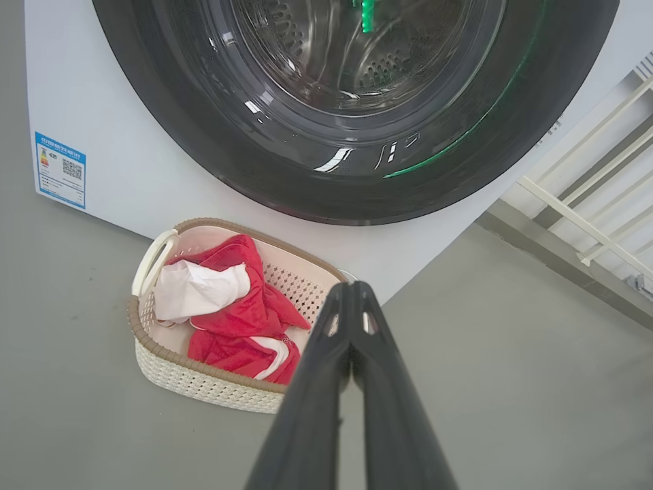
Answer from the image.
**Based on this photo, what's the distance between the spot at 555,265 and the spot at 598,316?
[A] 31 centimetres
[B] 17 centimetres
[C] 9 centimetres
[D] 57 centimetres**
A

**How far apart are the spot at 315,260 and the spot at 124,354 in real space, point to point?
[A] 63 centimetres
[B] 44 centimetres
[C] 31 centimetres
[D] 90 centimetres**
C

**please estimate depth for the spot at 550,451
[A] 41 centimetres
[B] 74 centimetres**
B

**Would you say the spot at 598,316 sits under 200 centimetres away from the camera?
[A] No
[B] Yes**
B

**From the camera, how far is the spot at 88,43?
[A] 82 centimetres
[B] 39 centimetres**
B

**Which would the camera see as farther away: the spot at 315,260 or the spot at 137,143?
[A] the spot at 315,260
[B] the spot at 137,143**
A

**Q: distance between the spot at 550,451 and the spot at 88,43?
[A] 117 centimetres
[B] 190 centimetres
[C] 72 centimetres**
A

